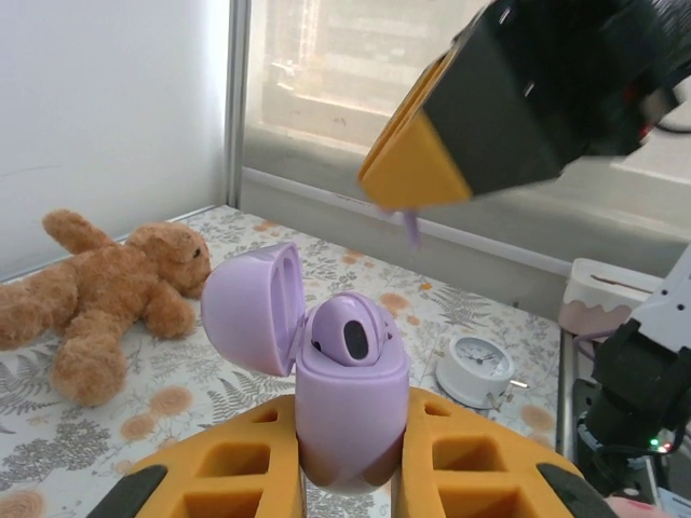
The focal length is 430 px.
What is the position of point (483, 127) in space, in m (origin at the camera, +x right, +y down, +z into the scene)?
(0.049, -0.045, 0.144)

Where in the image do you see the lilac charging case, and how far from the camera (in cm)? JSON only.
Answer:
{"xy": [351, 401], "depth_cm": 6.8}

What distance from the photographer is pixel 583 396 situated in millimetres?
529

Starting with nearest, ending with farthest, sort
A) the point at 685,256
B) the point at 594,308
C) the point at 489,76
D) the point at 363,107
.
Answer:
the point at 489,76
the point at 685,256
the point at 594,308
the point at 363,107

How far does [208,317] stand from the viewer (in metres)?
0.076

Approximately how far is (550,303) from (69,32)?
90.7cm

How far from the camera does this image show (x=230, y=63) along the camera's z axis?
0.853 metres

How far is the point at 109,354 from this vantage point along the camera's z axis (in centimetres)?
40.2

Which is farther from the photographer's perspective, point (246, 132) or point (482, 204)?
point (246, 132)

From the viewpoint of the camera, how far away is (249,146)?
0.987 meters

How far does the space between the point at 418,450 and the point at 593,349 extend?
0.694 m

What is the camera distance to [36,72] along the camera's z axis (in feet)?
1.897

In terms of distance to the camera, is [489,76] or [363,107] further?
[363,107]

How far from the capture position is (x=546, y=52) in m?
0.143

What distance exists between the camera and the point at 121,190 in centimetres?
76.3

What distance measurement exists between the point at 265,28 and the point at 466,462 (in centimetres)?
94.8

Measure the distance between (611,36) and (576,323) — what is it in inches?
24.78

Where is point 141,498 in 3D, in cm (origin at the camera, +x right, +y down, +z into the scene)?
(-2.7, 3.2, 5.6)

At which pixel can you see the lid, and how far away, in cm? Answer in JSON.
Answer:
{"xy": [254, 308], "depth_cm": 7.2}
